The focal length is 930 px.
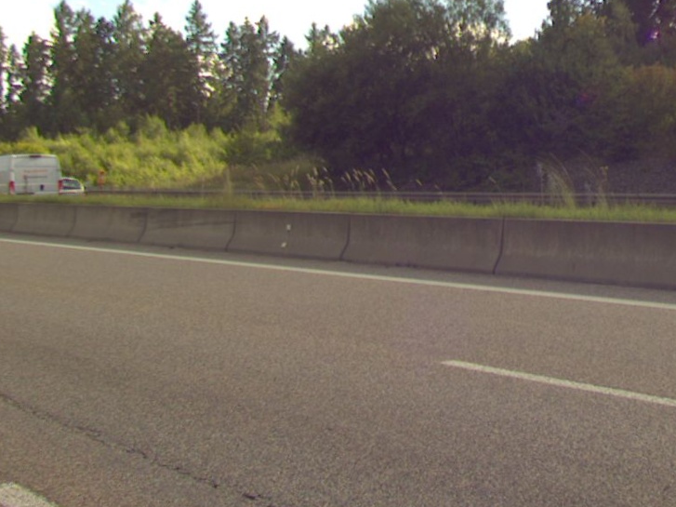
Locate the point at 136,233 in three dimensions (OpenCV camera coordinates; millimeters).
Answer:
(-4379, -489, 21733)

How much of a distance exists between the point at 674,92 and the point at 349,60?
17.0m

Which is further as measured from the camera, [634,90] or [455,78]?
[455,78]

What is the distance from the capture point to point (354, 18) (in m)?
50.8

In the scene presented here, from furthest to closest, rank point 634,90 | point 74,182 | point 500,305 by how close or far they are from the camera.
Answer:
point 634,90 > point 74,182 > point 500,305

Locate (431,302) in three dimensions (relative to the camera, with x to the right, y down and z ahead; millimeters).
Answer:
(1106, 554, 10766)

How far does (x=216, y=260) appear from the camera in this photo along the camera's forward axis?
17.4 meters

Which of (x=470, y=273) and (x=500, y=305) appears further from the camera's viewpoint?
(x=470, y=273)

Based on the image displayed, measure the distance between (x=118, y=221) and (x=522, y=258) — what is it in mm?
12089

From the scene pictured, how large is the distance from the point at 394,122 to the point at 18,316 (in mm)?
39958

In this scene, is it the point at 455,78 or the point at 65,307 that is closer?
the point at 65,307

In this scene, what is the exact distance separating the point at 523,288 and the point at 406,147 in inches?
1536

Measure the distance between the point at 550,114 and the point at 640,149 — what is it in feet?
16.8

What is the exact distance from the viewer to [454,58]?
43771mm

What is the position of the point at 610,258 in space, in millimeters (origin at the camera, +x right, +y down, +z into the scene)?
(3601, 84, 11941)

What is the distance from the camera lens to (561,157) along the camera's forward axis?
140 ft

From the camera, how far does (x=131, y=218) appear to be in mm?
22010

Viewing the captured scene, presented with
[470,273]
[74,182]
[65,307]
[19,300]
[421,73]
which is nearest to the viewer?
[65,307]

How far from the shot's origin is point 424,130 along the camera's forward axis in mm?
51060

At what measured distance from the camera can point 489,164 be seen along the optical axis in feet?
146

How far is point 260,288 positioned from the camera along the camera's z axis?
1291cm

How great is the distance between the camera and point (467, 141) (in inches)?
1793

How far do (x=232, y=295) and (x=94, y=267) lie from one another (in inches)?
214
